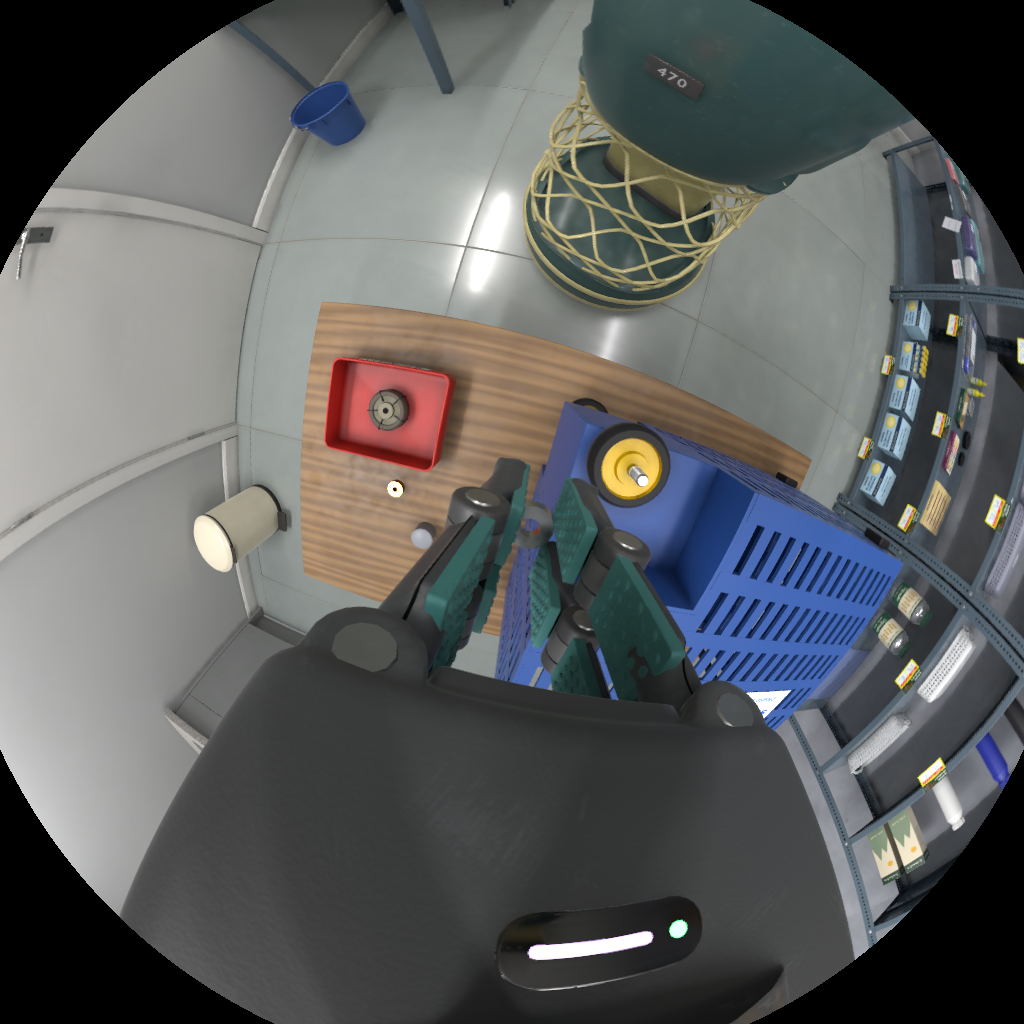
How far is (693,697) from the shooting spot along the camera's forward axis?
4.4 cm

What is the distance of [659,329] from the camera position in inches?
36.59

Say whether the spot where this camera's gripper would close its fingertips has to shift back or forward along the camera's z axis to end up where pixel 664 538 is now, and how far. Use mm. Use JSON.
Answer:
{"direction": "forward", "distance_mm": 127}

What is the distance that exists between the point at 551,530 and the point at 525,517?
12mm

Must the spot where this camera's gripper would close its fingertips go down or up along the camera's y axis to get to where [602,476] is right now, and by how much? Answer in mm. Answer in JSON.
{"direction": "up", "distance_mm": 35}

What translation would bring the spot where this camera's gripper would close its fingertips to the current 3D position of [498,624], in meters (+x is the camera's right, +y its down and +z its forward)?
(-0.031, 0.191, 0.464)

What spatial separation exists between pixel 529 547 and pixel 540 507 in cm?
1.9

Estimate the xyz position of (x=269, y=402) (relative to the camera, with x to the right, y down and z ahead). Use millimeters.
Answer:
(-990, -447, 1094)

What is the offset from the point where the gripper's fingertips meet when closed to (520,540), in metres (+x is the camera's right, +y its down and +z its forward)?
(-0.003, 0.000, 0.015)

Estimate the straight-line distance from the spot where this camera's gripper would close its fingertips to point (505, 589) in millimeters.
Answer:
447

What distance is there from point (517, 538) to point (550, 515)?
0.017 meters

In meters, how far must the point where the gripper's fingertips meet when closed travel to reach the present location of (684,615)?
0.164

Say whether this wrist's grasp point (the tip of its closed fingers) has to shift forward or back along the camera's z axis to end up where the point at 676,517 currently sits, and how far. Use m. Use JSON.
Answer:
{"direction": "forward", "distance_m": 0.119}

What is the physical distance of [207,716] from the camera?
874 millimetres

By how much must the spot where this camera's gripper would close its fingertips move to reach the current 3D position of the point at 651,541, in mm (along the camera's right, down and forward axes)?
(105, 12, 128)

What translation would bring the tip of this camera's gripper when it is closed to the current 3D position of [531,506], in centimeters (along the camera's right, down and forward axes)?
(0.1, -1.4, 0.9)

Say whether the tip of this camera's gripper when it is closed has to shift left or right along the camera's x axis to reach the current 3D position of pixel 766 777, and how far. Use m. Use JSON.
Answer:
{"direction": "right", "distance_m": 0.028}

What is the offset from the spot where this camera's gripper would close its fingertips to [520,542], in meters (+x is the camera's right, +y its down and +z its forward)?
(-0.003, 0.001, 0.016)

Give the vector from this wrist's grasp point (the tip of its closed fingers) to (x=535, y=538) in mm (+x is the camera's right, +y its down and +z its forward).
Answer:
(3, -1, 15)

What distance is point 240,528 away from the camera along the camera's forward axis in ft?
3.381
